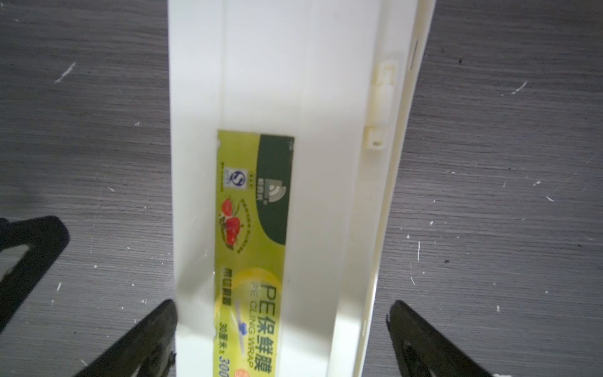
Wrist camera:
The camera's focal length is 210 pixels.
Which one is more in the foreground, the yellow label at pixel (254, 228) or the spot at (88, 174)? The yellow label at pixel (254, 228)
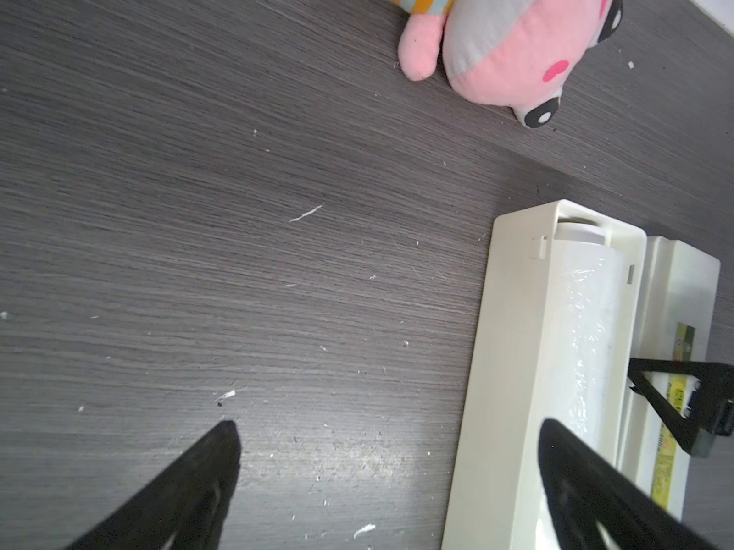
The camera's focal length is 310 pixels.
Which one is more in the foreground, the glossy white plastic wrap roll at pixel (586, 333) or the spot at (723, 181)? The glossy white plastic wrap roll at pixel (586, 333)
